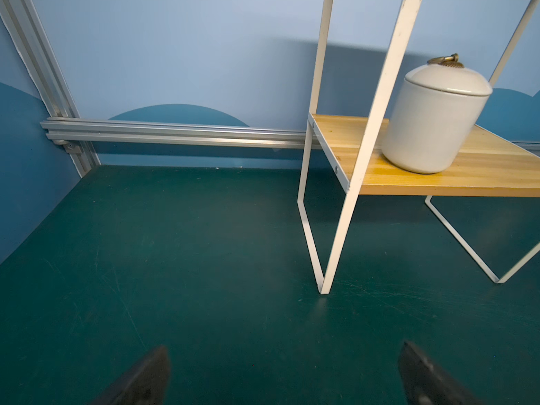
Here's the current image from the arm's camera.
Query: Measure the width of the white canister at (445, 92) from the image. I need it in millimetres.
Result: It's about 72 millimetres across.
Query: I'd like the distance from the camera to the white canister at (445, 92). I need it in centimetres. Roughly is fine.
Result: The depth is 19 centimetres.
